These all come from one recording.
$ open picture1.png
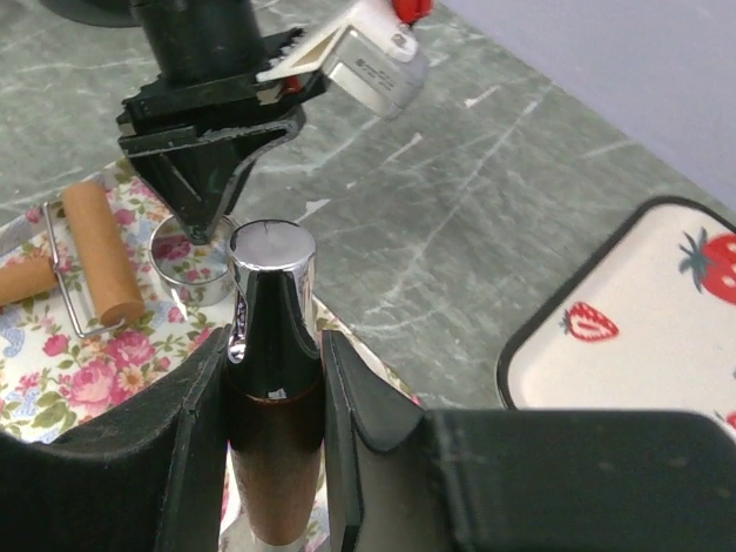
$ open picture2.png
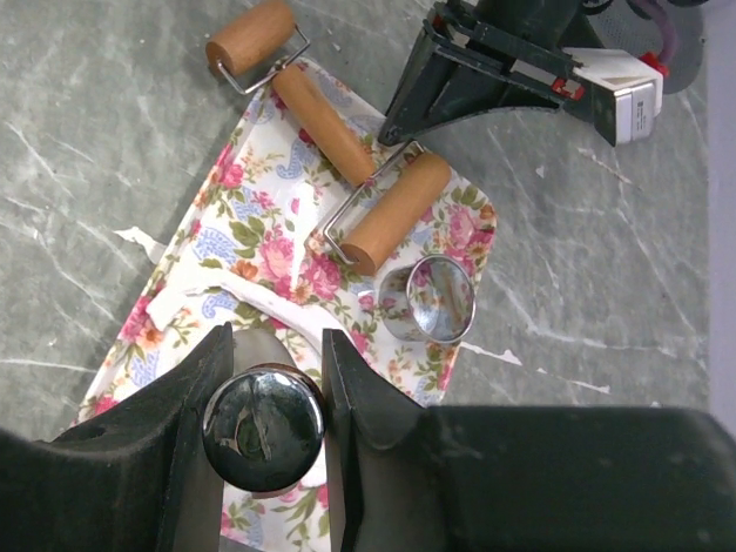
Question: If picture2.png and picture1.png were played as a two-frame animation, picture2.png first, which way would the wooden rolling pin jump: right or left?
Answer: left

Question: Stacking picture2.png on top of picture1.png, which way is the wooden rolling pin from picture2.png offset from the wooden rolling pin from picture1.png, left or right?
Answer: right

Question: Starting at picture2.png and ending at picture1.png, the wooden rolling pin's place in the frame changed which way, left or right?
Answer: left

